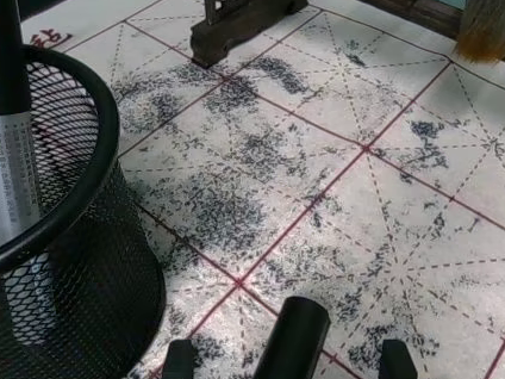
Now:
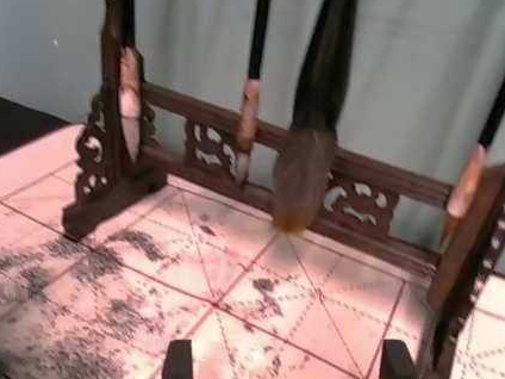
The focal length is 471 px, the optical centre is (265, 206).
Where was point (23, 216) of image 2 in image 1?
[150, 38]
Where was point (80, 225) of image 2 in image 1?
[210, 49]
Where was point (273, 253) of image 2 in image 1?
[437, 92]
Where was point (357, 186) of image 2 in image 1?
out of view
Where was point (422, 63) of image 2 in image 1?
out of view
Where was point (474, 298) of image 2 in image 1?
out of view
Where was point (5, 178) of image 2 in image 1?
out of view
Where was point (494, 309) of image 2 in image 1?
out of view
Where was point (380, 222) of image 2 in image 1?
out of view
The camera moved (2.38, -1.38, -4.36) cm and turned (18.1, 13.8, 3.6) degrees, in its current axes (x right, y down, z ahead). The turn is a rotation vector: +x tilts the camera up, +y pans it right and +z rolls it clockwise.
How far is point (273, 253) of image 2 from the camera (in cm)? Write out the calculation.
In image 1: (437, 92)
Lens distortion: small
Corrected for the turn = (437, 92) rotated by (-18.1, -13.8, -3.6) degrees = (311, 239)
Parallax in x = 311 - 273 = 38 px
Pixels from centre = 311 - 265 = 46 px
Depth = (focal length * move right - pixels from centre * move ahead) / parallax = (471 * 2.38 - 46 * (-4.36)) / 38 = (1120.98 - (-200.56)) / 38 = 1321.54 / 38 = 34.8 cm
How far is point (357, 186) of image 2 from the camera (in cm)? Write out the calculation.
In image 1: out of view, so can't triangulate
Estimated depth: about 26.6 cm
